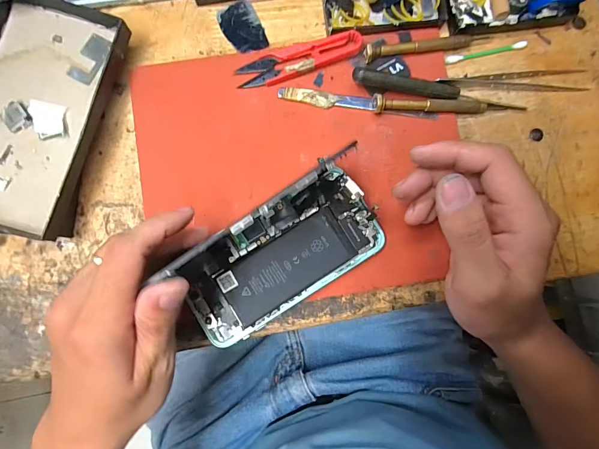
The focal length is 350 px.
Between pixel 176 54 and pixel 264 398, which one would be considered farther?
pixel 264 398

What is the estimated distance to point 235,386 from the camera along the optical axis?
0.42 meters

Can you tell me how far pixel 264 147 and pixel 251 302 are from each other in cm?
12.0

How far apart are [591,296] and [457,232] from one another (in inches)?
14.26

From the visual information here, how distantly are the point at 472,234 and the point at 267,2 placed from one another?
24.7cm

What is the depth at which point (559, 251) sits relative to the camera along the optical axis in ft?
0.90

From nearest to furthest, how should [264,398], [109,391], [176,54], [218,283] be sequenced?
[109,391] → [218,283] → [176,54] → [264,398]

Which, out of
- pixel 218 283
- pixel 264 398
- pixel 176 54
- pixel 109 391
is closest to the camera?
pixel 109 391

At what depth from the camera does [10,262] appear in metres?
0.26

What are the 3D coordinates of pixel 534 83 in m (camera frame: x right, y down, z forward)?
(0.195, -0.117, 0.287)

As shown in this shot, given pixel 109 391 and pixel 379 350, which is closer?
pixel 109 391

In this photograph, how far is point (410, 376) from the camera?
40.2 cm

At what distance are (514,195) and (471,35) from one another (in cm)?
16.7

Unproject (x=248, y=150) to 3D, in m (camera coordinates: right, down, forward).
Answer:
(-0.040, -0.059, 0.275)

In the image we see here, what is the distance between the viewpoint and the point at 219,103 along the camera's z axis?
274 millimetres

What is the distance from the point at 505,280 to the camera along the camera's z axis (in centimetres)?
18.7

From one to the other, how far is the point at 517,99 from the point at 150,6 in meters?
0.31

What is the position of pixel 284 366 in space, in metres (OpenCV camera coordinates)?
(-0.018, 0.170, 0.415)

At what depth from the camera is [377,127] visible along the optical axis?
0.906ft

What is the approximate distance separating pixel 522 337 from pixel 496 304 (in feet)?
0.16

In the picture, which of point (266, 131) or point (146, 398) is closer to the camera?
point (146, 398)

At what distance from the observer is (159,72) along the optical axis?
278 millimetres

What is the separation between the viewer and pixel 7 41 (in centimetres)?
25.8
